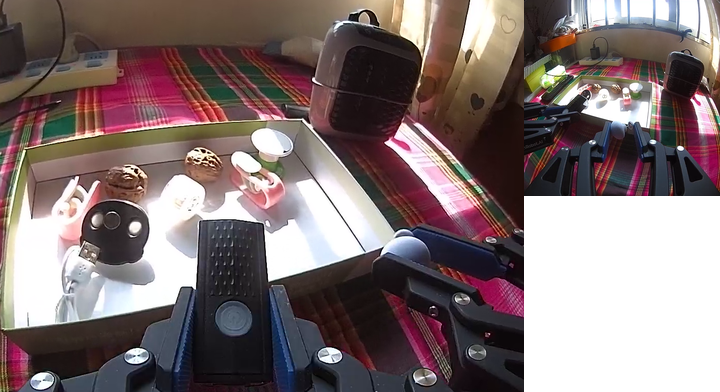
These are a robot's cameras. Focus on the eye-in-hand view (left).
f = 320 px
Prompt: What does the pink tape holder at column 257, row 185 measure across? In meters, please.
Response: 0.026

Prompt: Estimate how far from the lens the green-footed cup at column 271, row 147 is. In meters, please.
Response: 0.245

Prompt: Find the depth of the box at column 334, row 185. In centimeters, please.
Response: 25.2

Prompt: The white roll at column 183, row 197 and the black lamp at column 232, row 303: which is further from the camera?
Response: white roll

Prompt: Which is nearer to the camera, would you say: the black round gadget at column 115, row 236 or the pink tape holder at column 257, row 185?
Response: black round gadget

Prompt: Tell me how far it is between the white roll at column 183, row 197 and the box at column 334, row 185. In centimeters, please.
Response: 12.7

